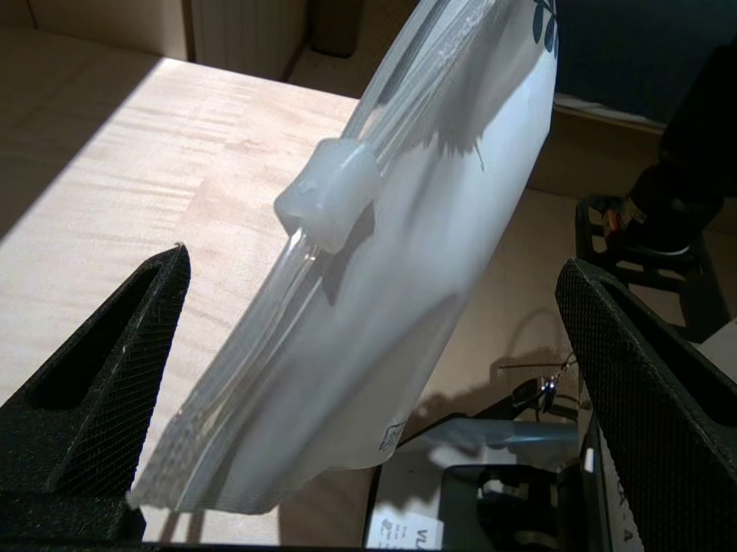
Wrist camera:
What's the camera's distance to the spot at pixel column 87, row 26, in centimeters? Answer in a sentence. From where the picture was taken, the spot at pixel column 87, row 26 is about 37.6 centimeters away.
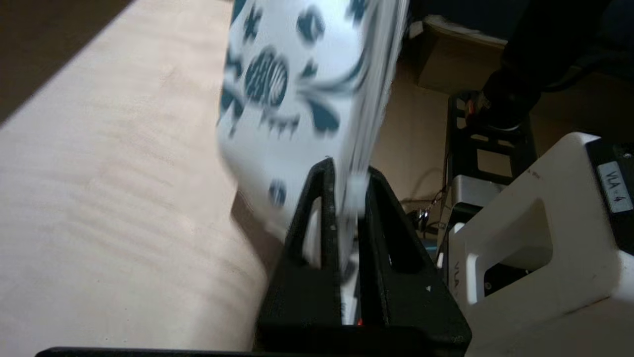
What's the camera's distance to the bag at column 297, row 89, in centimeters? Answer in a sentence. From where the picture was taken, the bag at column 297, row 89 is about 12.8 centimeters away.
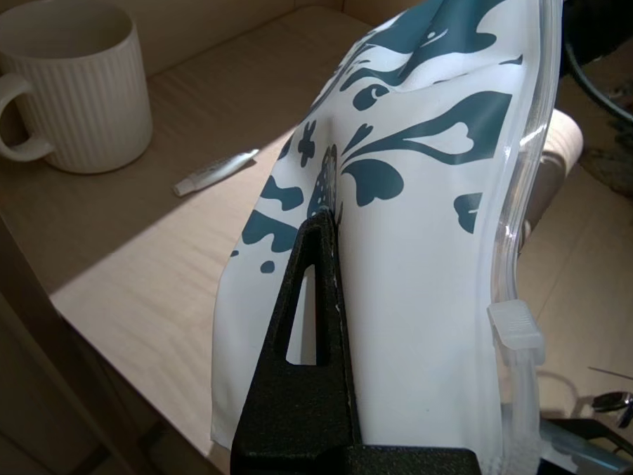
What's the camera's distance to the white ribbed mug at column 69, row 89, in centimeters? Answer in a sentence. From where the picture was taken, the white ribbed mug at column 69, row 89 is about 29.6 centimeters away.
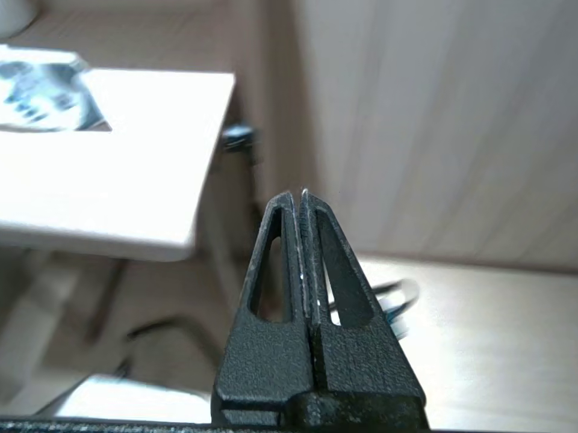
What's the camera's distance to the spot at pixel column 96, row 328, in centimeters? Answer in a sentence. From where the picture was taken, the spot at pixel column 96, row 328 is about 110.4 centimeters away.
